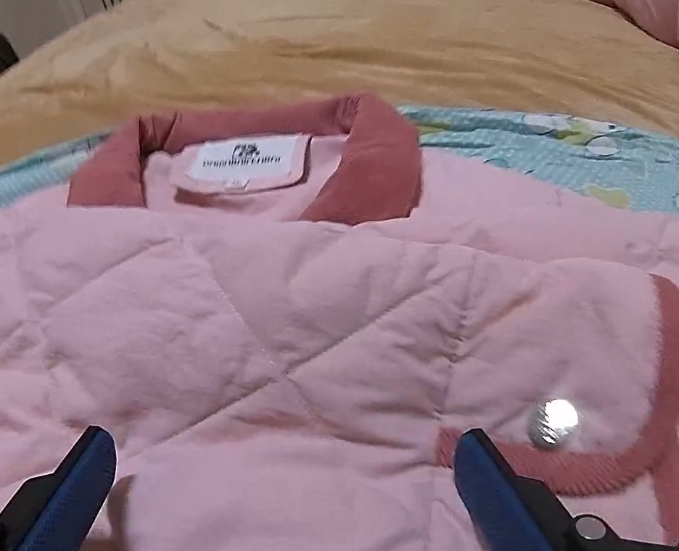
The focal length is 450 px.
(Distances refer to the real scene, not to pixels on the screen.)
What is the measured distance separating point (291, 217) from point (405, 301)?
12.0 centimetres

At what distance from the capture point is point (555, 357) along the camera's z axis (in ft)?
0.38

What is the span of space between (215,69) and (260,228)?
1.352 ft

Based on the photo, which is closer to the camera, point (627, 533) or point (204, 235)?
point (627, 533)

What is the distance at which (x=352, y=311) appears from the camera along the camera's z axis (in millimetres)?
131

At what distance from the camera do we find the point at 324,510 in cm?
9.4

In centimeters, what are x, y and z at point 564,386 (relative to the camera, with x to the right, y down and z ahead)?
(6.4, 3.0, 11.1)

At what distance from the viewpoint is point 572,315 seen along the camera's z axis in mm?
121

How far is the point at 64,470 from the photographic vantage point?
7.6 centimetres

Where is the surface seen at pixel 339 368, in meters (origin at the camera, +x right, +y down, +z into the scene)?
(0.000, 0.026, 0.122)

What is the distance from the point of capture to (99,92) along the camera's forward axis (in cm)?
49.7

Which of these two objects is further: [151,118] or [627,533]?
[151,118]

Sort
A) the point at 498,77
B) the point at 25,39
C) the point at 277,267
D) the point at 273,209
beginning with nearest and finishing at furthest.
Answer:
the point at 277,267, the point at 273,209, the point at 498,77, the point at 25,39

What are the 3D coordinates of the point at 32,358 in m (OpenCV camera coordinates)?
(-0.111, 0.029, 0.132)

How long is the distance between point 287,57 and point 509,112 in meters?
0.27

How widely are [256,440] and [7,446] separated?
89 mm

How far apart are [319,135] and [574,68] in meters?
0.38

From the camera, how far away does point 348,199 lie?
22.7cm

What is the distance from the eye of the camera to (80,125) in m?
0.43

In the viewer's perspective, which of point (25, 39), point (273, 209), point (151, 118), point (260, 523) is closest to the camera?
point (260, 523)

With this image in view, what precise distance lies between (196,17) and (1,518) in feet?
3.15

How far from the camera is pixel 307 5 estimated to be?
70.5cm

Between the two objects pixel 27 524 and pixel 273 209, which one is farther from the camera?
pixel 273 209
